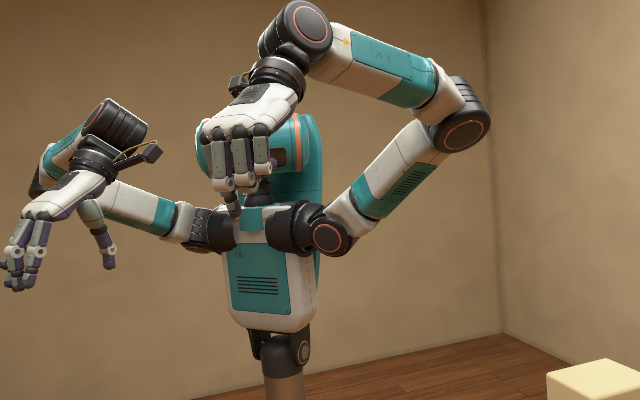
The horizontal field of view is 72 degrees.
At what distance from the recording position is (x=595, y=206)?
8.950ft

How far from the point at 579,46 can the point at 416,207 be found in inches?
59.07

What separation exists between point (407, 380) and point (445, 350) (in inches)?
22.73

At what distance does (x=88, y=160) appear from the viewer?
2.008 feet

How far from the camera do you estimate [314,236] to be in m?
0.910

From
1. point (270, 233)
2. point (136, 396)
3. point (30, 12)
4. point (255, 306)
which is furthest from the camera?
point (136, 396)

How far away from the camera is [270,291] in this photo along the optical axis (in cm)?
99.2

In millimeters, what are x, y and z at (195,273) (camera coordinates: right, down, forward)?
(-847, 500, 3001)

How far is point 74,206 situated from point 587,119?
9.695 feet

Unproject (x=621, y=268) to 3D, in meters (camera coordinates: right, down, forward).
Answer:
(1.778, 0.404, 2.601)

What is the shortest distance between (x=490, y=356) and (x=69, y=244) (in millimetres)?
3018

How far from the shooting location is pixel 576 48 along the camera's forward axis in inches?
108.05

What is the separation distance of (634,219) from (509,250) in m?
1.109

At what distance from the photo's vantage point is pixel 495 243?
365.1 centimetres

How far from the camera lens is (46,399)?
109.34 inches

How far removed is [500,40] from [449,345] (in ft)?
7.939

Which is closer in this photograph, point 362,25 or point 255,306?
point 255,306

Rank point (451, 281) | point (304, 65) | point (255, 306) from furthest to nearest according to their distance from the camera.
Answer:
point (451, 281)
point (255, 306)
point (304, 65)

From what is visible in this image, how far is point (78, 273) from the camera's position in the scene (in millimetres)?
2804

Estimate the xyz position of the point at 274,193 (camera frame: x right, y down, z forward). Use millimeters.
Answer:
(-112, -16, 1087)

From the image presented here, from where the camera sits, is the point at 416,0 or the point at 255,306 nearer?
the point at 255,306

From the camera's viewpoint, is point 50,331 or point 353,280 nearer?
point 50,331

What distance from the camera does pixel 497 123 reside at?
351.5 centimetres
